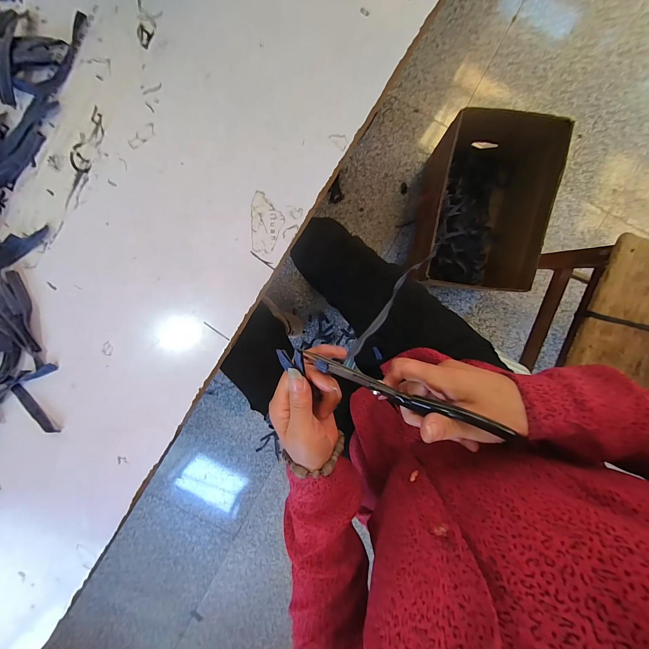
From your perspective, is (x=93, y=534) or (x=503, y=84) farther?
(x=503, y=84)

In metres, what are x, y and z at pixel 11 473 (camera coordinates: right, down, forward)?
(-0.378, 0.179, 0.342)

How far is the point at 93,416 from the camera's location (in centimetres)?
32.9

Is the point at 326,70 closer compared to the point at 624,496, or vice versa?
the point at 624,496

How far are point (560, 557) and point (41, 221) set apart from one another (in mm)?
517

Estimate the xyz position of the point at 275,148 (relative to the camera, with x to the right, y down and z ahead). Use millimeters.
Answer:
(-48, -171, 276)

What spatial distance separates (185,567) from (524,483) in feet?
5.33

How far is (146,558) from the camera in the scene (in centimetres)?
126.3

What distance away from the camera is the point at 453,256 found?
0.91 metres

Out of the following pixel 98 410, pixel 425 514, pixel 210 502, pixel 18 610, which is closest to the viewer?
pixel 425 514

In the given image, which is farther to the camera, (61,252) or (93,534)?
(93,534)

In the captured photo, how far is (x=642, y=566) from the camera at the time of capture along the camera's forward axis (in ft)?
0.49

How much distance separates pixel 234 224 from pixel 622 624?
374mm

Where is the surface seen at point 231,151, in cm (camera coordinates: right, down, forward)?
(-9.1, -17.0, 27.9)

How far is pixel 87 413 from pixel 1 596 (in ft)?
0.94

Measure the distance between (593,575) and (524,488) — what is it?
6.4 cm

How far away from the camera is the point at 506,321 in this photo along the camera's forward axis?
1.05 meters

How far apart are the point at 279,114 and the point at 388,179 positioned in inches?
33.17

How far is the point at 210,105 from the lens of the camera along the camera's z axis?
273mm

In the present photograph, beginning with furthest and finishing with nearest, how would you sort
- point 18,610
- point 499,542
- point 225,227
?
point 18,610 → point 225,227 → point 499,542

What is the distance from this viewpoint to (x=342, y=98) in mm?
265

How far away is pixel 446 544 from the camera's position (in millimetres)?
221

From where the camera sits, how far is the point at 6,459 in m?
0.34
